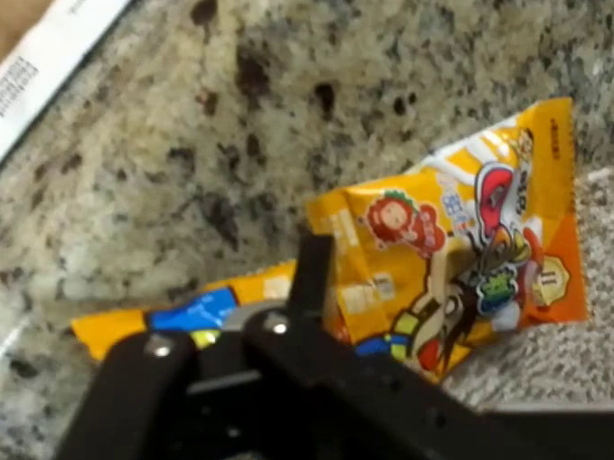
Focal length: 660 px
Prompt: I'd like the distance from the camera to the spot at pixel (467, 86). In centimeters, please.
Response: It's 21.2 centimeters away.

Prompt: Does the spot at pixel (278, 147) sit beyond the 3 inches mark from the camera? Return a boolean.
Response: True

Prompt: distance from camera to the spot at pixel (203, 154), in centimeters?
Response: Approximately 16.7 centimeters.

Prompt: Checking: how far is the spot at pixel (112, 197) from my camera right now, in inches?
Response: The camera is 6.3 inches from the spot at pixel (112, 197).

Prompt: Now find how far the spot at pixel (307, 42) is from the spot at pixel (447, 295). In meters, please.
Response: It's about 0.091 meters.

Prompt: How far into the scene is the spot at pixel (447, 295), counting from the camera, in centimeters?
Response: It's about 20.9 centimeters away.

